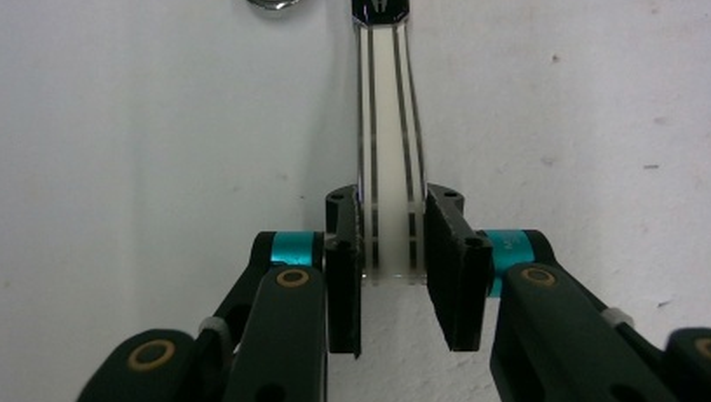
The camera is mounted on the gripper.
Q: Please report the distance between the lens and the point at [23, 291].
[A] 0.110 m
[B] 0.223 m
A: A
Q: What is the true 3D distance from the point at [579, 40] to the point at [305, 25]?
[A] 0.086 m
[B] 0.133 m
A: A
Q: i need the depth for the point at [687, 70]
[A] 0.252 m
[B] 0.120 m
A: B
